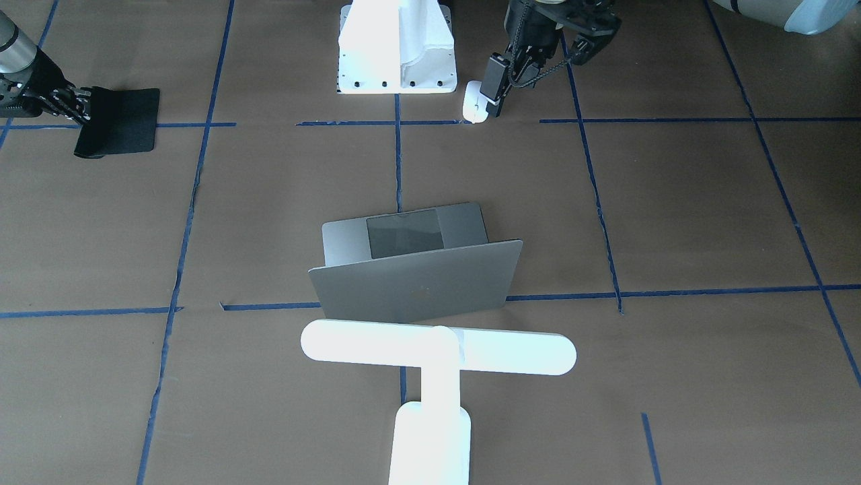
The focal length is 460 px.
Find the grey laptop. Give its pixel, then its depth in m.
(431, 264), 0.665 m
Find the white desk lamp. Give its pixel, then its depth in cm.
(431, 439), 42.2 cm
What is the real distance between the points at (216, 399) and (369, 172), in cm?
49.6
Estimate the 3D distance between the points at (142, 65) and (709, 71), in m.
1.304
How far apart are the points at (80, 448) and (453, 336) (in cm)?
66.5
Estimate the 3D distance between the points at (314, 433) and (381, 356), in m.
0.369
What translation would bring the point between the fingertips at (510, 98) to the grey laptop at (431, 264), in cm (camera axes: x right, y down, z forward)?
-11.9, 24.8, -3.5
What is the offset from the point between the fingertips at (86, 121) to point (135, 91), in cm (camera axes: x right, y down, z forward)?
5.7, -8.3, 6.6
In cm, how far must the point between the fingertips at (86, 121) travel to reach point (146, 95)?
12.8
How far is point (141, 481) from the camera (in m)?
0.704
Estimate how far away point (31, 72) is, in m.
0.772
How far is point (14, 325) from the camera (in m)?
0.784
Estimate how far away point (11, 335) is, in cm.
78.1
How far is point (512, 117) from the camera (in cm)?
101.5
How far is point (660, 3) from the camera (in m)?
1.188
